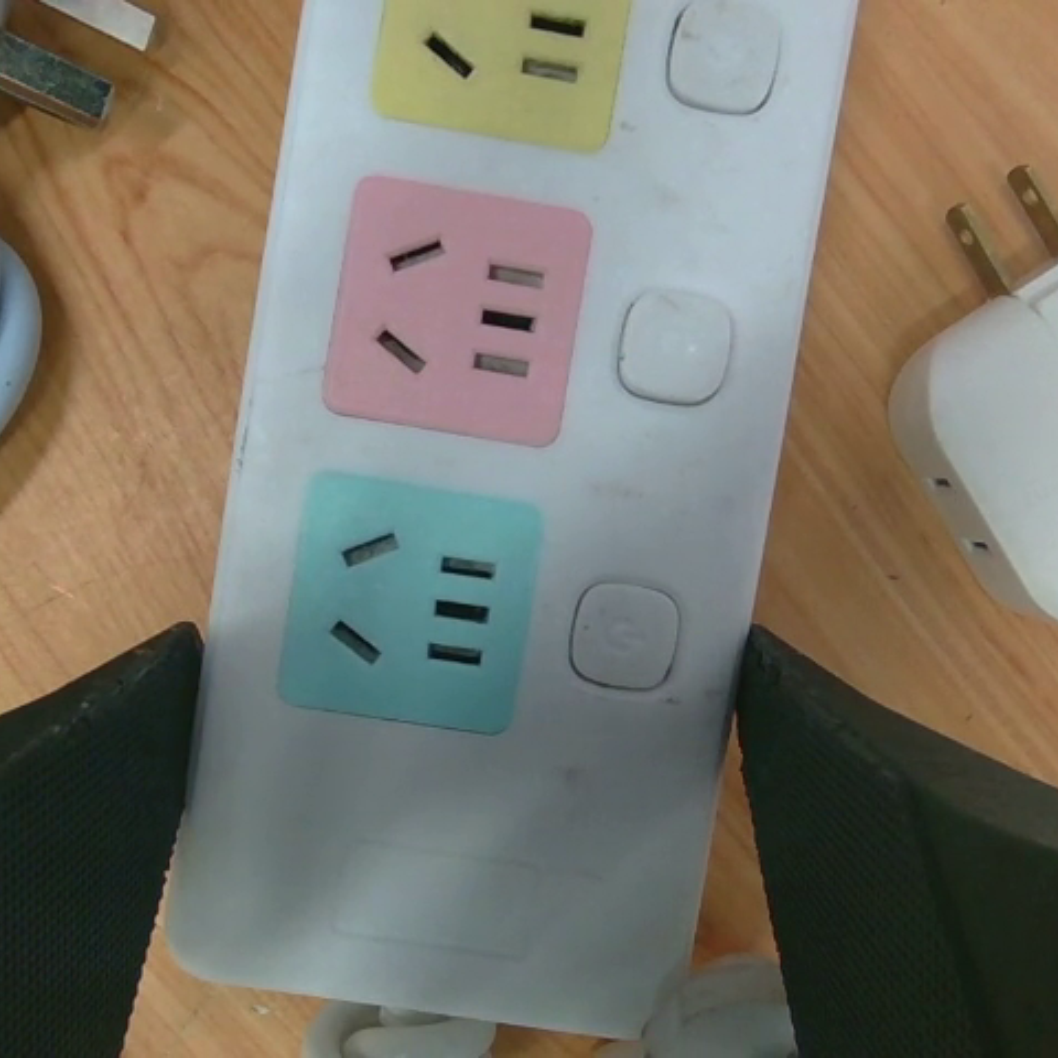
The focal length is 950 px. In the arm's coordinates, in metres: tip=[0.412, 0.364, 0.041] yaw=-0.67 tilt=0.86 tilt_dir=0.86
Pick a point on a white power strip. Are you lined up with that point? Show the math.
White power strip: at (536, 281)
Spot straight below the gripper: (467, 647)
Offset right in the image ≈ 0.010 m
Offset up in the image ≈ 0.054 m
Image right, in the arm's axes = (cos(yaw), sin(yaw)) = (cos(-0.67), sin(-0.67)) = (0.784, -0.621)
Image up, in the arm's axes = (-sin(yaw), cos(yaw)) = (0.621, 0.784)
Move = offset right × image right + offset up × image up = 0.010 × (0.784, -0.621) + 0.054 × (0.621, 0.784) = (0.041, 0.036) m
Target = tip + move = (0.412, 0.364) + (0.041, 0.036) = (0.453, 0.400) m
Distance to move = √(0.041² + 0.036²) = 0.055 m
Lined up (within 0.02 m)? 0.055 ≥ 0.02, so no
